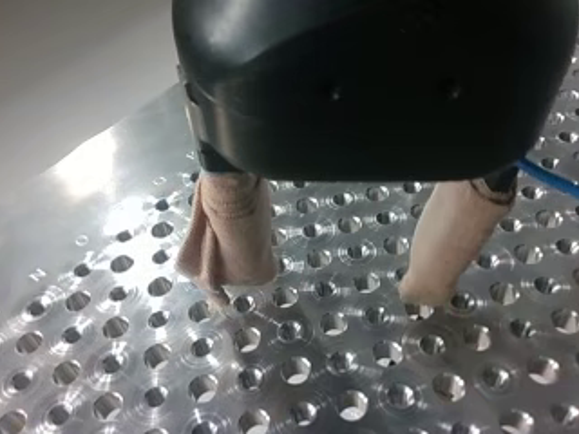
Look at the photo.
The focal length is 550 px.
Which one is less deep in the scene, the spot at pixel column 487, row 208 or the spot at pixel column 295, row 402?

The spot at pixel column 487, row 208 is the nearer one.

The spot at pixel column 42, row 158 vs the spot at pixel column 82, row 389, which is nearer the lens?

Pretty sure it's the spot at pixel column 82, row 389.

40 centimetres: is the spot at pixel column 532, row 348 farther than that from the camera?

Nope

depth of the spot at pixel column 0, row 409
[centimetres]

About 16.9 centimetres.

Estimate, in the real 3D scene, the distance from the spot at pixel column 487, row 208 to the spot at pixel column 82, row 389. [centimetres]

Somewhere around 13.1 centimetres.

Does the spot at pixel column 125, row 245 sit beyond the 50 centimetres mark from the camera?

Nope

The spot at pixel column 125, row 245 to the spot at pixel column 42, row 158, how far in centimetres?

Close to 7.8 centimetres.

